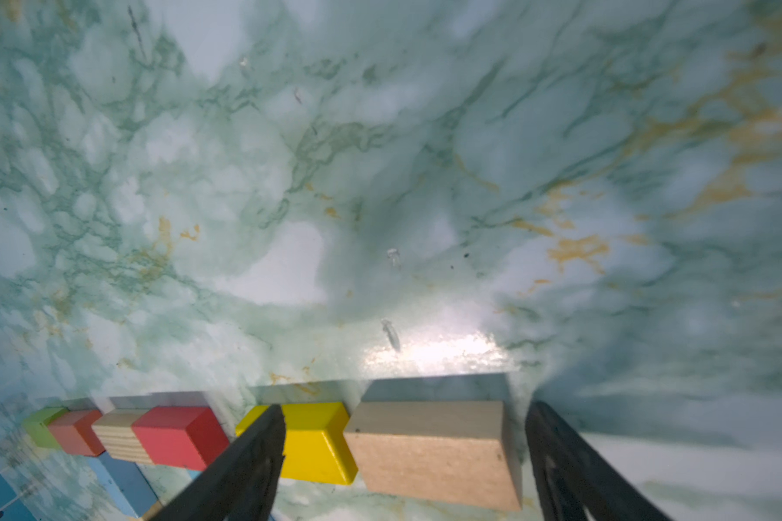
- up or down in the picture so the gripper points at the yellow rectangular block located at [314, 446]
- Down.
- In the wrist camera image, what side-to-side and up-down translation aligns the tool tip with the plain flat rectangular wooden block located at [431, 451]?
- Right: 10 mm and down: 9 mm.
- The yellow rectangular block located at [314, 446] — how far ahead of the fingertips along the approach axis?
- Around 10 mm.
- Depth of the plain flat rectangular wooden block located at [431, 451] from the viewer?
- Around 96 mm.
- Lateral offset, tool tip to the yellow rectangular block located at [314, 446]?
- Left: 35 mm.
